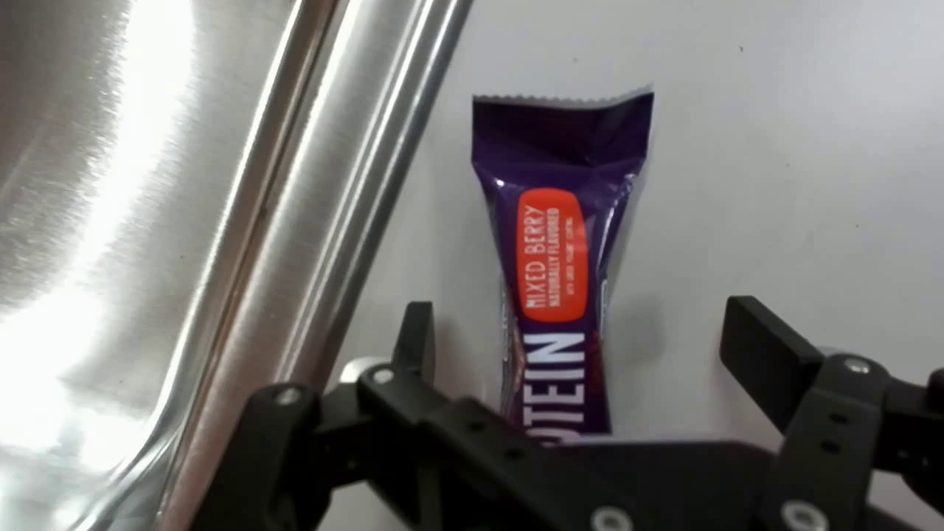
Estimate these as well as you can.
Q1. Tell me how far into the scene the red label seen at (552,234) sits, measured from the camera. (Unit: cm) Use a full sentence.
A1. From the viewpoint of this photo, the red label seen at (552,234) is 14.6cm away.

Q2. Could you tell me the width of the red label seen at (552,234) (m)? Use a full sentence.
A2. Width-wise, the red label seen at (552,234) comes in at 0.019m.

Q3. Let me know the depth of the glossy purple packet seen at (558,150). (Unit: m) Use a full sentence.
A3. The glossy purple packet seen at (558,150) lies at roughly 0.146m from the camera.

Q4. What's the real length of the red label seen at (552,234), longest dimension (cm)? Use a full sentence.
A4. The actual length of the red label seen at (552,234) is close to 3.6cm.

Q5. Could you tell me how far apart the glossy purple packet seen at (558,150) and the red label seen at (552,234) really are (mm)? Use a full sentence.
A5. Measured point to point, the glossy purple packet seen at (558,150) and the red label seen at (552,234) are 23mm apart.

